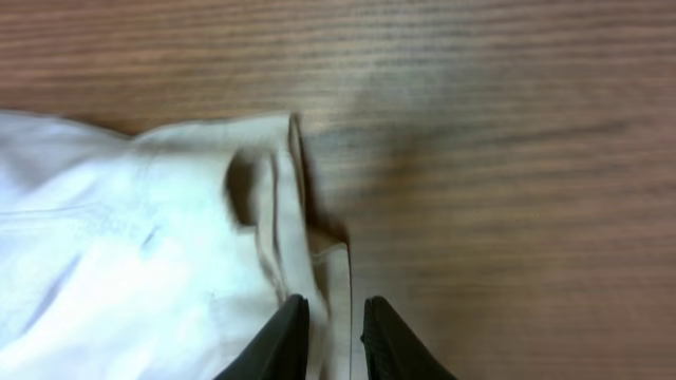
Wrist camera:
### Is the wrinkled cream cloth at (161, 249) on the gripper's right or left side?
left

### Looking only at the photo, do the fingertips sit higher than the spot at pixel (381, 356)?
yes

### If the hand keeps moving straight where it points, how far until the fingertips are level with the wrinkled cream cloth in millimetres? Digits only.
61

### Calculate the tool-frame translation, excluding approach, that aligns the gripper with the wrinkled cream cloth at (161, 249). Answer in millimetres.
82 left / 21 down

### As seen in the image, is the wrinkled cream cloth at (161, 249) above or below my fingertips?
above

